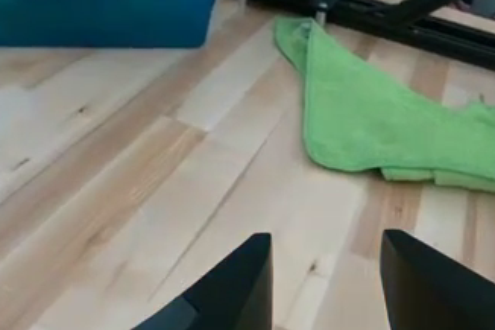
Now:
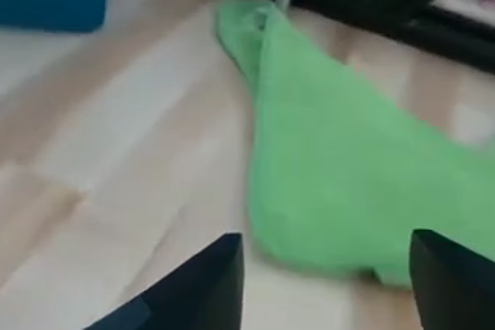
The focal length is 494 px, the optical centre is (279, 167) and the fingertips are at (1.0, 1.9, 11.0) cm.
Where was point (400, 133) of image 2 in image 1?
[403, 101]
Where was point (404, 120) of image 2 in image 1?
[407, 94]
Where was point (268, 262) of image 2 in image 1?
[314, 166]
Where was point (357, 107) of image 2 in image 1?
[373, 86]
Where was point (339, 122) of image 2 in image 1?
[360, 95]
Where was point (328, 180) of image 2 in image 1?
[353, 126]
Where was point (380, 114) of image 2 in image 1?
[390, 90]
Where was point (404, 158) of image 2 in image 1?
[404, 115]
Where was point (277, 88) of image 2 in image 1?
[318, 76]
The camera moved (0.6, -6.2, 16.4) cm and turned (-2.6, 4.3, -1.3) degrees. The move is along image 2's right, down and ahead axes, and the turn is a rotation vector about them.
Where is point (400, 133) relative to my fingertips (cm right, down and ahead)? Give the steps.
Match in image 1: (403, 101)
Lens distortion: small
With the camera's turn undone = (403, 101) rotated by (2.6, -4.3, 1.3) degrees = (367, 82)
Shift in y = 82 − 133 = -51 px
Pixels from centre = 82 − 167 = -85 px
Depth = (focal length × move down − pixels from centre × move ahead) / shift = (494 × (-6.2) − (-85) × 16.4) / (-51) = (-3062.8 − (-1394)) / (-51) = -1668.8 / (-51) = 32.7 cm
Right of the camera = (x − centre x) × depth / focal length = (400 − 279) × 32.7 / 494 = 8.0 cm
Down from the camera = (y − centre y) × depth / focal length = (133 − 167) × 32.7 / 494 = -2.3 cm
From the fingertips = (right, down, depth) − fingertips = (8.0, -2.3, 32.7) − (1.0, 1.9, 11.0) = (7.0, -4.2, 21.7) cm
Would the fingertips close on that exact spot? no
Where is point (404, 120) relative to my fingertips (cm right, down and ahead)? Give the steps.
Match in image 1: (407, 94)
Lens distortion: small
With the camera's turn undone = (407, 94) rotated by (2.6, -4.3, 1.3) degrees = (371, 75)
Shift in y = 75 − 120 = -45 px
Pixels from centre = 75 − 167 = -92 px
Depth = (focal length × move down − pixels from centre × move ahead) / shift = (494 × (-6.2) − (-92) × 16.4) / (-45) = (-3062.8 − (-1508.8)) / (-45) = -1554 / (-45) = 34.5 cm
Right of the camera = (x − centre x) × depth / focal length = (404 − 279) × 34.5 / 494 = 8.7 cm
Down from the camera = (y − centre y) × depth / focal length = (120 − 167) × 34.5 / 494 = -3.3 cm
From the fingertips = (right, down, depth) − fingertips = (8.7, -3.3, 34.5) − (1.0, 1.9, 11.0) = (7.7, -5.2, 23.5) cm
Would the fingertips close on that exact spot? no
